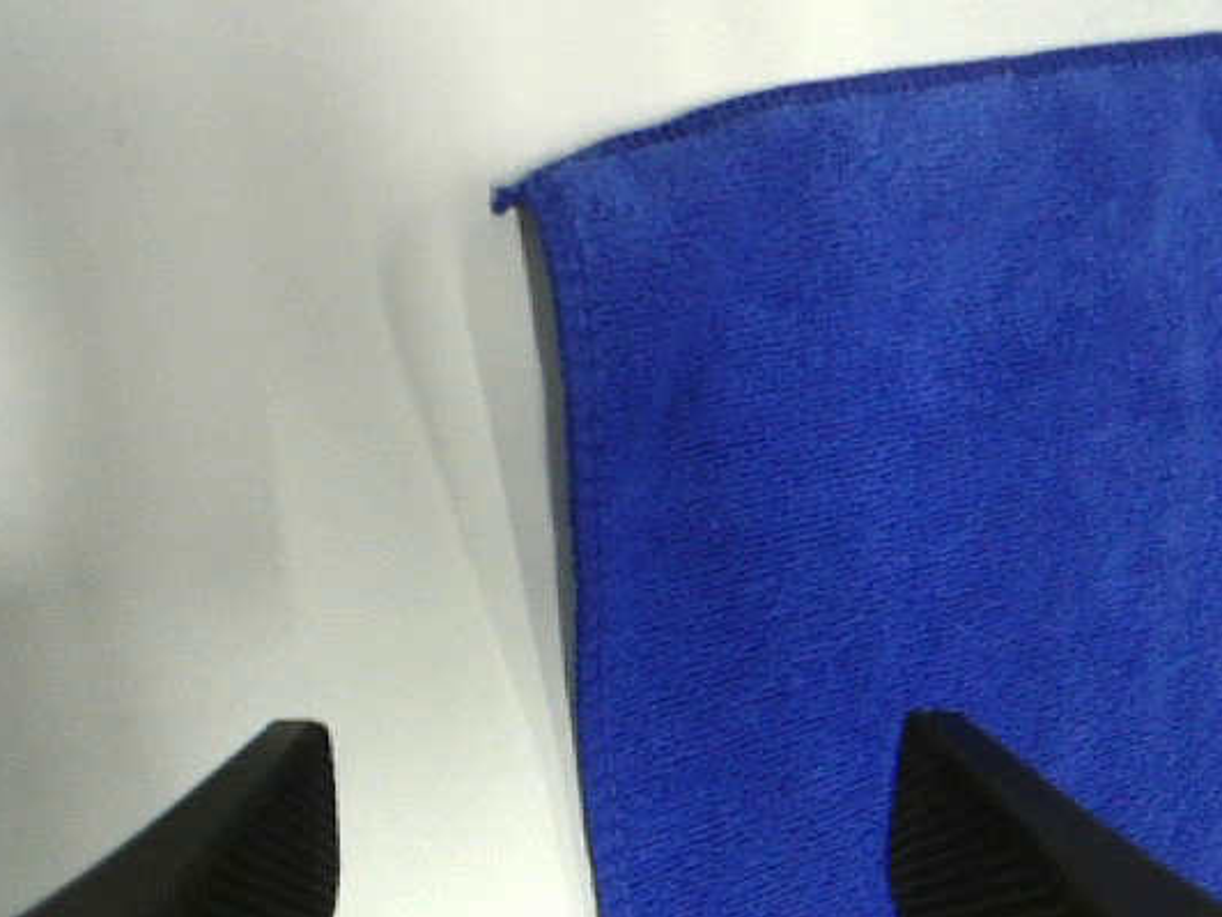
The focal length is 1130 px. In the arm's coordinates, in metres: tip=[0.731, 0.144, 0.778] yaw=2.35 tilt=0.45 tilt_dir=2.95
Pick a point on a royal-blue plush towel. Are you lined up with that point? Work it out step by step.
Royal-blue plush towel: pixel (961, 357)
Spot straight below the gripper: (479, 677)
Gap right in the picture ≈ 0.087 m
Gap up in the picture ≈ 0.048 m
Picture right, in the arm's axes = (cos(yaw), sin(yaw)) = (cos(2.35), sin(2.35)) = (-0.703, 0.711)
Picture up, in the arm's axes = (-sin(yaw), cos(yaw)) = (-0.711, -0.703)
Move = gap right × picture right + gap up × picture up = 0.087 × (-0.703, 0.711) + 0.048 × (-0.711, -0.703) = (-0.095, 0.028) m
New position = tip + move = (0.731, 0.144) + (-0.095, 0.028) = (0.636, 0.172) m
Length of the move = √((-0.095)² + 0.028²) = 0.099 m
Lined up (within 0.02 m)? 0.099 ≥ 0.02, so no
